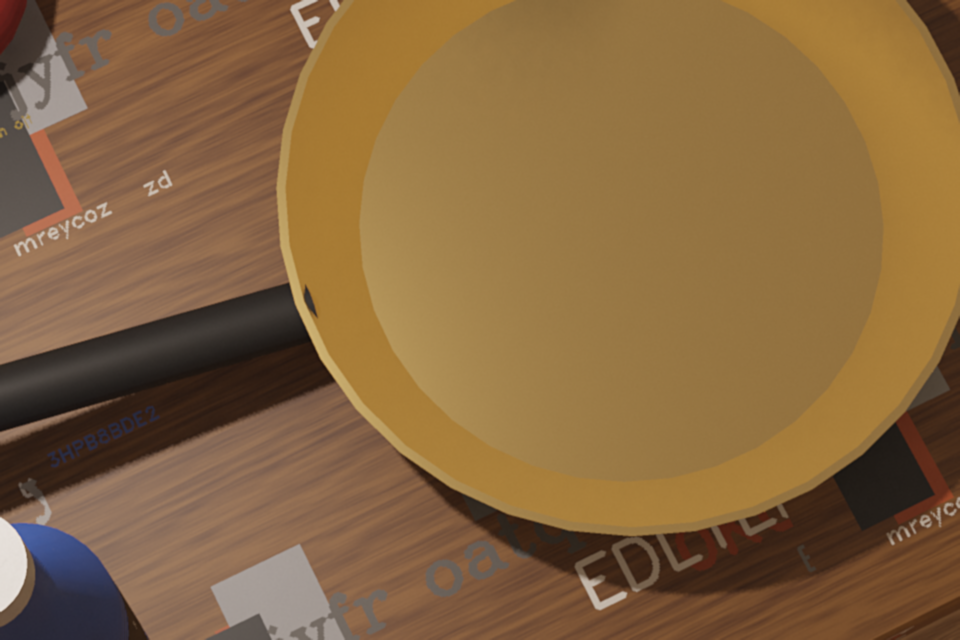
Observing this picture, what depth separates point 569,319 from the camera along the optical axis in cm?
104.6

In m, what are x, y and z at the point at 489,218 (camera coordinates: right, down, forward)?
(0.003, -0.036, 1.055)

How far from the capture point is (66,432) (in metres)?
1.037

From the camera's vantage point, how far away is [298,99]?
1023mm

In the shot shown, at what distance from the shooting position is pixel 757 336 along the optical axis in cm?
104.5

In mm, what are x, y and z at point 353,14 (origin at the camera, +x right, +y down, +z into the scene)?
(-44, -106, 1034)

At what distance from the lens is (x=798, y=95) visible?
1068 millimetres

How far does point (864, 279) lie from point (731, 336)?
52 millimetres

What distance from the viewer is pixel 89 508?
1.030 metres

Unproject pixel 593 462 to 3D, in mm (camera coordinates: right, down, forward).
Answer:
(39, 49, 1032)

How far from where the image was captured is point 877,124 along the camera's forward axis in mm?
1057

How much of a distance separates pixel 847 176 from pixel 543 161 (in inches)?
4.27

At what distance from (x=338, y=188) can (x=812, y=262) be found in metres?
0.169

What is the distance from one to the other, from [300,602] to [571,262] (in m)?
0.153

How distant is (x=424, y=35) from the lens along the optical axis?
1064 millimetres

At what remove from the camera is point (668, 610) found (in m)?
1.023

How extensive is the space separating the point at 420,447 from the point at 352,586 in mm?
61

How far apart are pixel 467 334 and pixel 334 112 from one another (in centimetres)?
9.1
